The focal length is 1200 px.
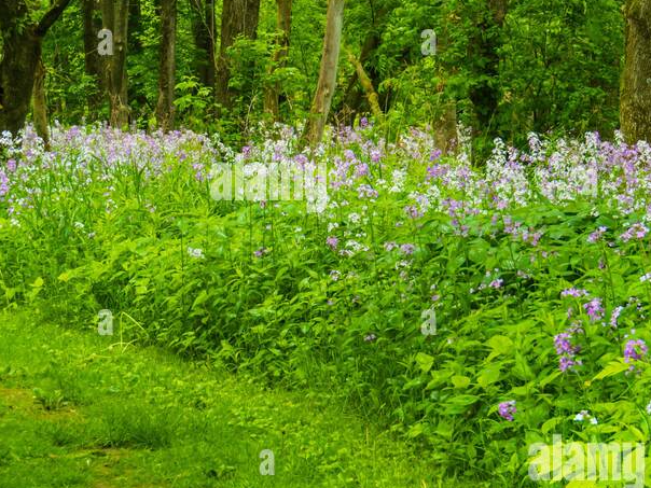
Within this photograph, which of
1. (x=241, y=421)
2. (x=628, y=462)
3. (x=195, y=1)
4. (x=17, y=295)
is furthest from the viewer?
(x=195, y=1)

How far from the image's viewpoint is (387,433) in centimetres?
743

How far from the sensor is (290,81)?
58.6 feet

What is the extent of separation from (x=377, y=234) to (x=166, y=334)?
1907mm

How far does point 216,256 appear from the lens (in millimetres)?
9860

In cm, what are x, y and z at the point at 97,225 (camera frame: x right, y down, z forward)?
(-218, -17, 1133)

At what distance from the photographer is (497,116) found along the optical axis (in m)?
16.0

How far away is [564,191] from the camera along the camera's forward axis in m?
9.25

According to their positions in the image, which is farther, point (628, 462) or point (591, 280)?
point (591, 280)

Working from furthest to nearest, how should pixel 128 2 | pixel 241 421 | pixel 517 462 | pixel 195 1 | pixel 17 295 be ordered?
pixel 195 1 → pixel 128 2 → pixel 17 295 → pixel 241 421 → pixel 517 462

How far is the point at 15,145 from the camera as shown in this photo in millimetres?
14543

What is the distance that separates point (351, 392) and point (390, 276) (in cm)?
97

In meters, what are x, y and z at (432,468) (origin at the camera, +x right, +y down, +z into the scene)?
(0.61, 1.28, 6.89)

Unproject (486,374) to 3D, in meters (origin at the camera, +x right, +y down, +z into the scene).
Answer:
(0.87, 0.71, 6.56)

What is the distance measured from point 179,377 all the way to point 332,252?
60.8 inches

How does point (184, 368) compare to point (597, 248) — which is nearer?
point (597, 248)

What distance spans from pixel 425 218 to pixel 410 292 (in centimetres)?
83

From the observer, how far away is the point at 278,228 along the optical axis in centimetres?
980

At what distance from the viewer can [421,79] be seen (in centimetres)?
2017

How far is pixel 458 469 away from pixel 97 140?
30.7 ft

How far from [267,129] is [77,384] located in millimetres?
8084

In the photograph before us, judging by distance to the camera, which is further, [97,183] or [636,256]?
[97,183]

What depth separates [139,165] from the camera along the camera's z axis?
1350 centimetres
